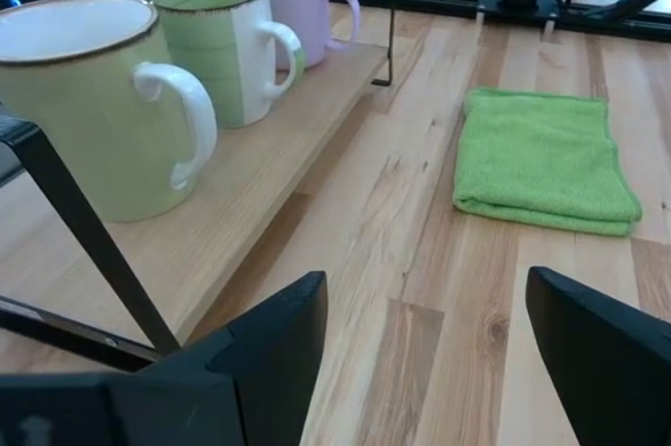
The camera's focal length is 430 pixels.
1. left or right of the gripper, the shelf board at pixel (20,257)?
That's left.
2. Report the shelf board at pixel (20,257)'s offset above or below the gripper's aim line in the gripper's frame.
Go 6.4 centimetres down.
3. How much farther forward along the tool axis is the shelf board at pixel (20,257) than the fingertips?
14.8 centimetres more.
